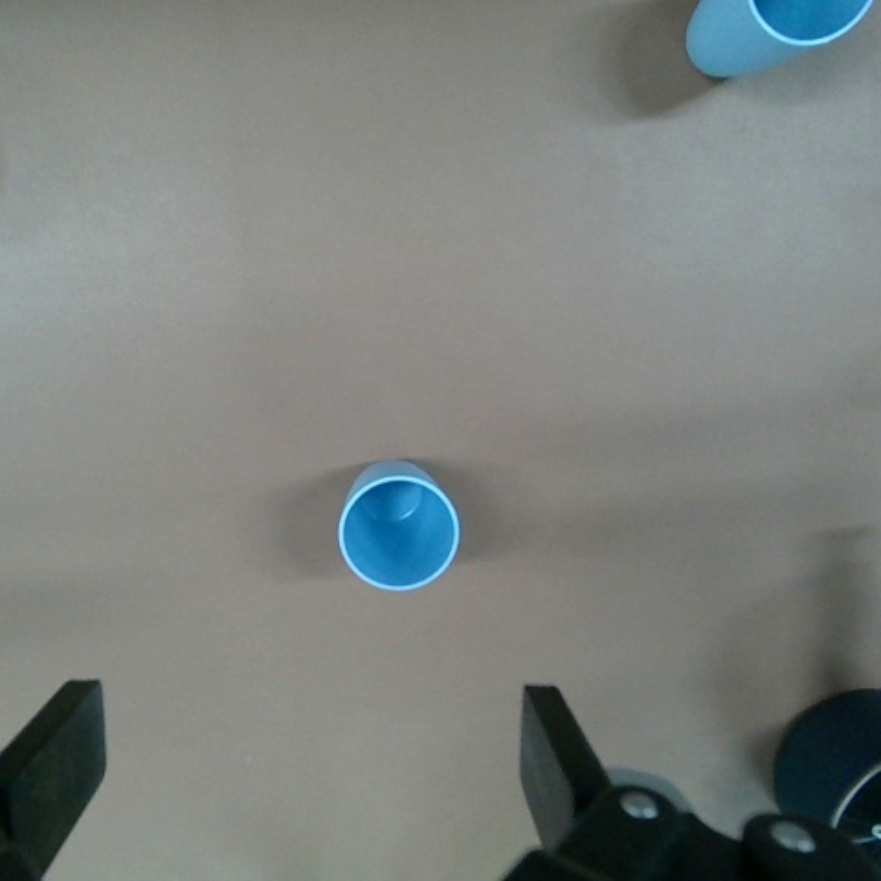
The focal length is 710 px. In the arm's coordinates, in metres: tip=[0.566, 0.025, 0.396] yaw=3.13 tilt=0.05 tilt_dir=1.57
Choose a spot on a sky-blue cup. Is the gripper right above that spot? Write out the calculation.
Sky-blue cup: pixel (401, 522)
Going straight down, the gripper lands at: (346, 434)
Error right in the image ≈ 0.041 m
Error up in the image ≈ -0.070 m
Image right, in the arm's axes = (cos(yaw), sin(yaw)) = (cos(3.13), sin(3.13)) = (-1.000, 0.012)
Image up, in the arm's axes = (-sin(yaw), cos(yaw)) = (-0.012, -1.000)
Move = error right × image right + error up × image up = 0.041 × (-1.000, 0.012) + (-0.070) × (-0.012, -1.000) = (-0.040, 0.070) m
Goal = tip + move = (0.566, 0.025) + (-0.040, 0.070) = (0.526, 0.095) m
Length of the move = √((-0.040)² + 0.070²) = 0.081 m
Lined up (within 0.02 m)? 0.081 ≥ 0.02, so no
